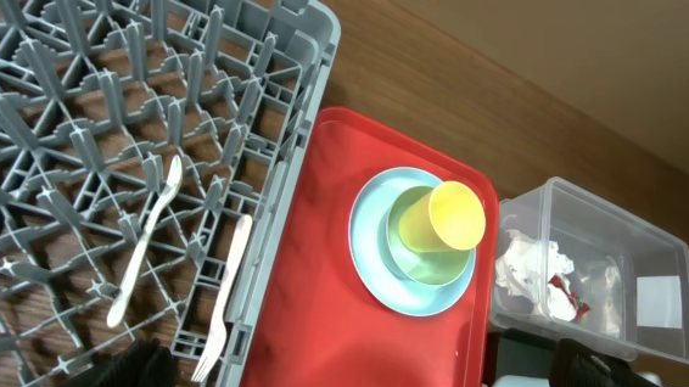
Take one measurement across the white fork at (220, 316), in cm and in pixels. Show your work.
Physical size ≈ 15.7 cm
Opposite edges: (202, 380), (250, 215)
Size in the image = √((250 − 202)² + (380 − 215)²) = 172 px
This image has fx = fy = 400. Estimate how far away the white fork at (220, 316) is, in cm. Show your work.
Depth = focal length × physical size / size in the image = 400 × 15.7 / 172 = 36.5 cm
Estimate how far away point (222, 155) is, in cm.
40.1
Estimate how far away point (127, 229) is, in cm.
34.1
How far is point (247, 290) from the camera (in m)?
0.337
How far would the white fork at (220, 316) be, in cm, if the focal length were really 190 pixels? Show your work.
Depth = focal length × physical size / size in the image = 190 × 15.7 / 172 = 17.3 cm
